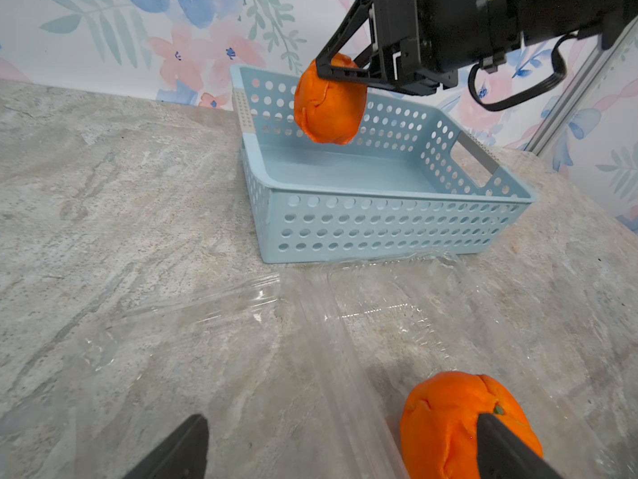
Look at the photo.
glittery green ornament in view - NO
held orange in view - YES
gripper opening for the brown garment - Brown garment not visible
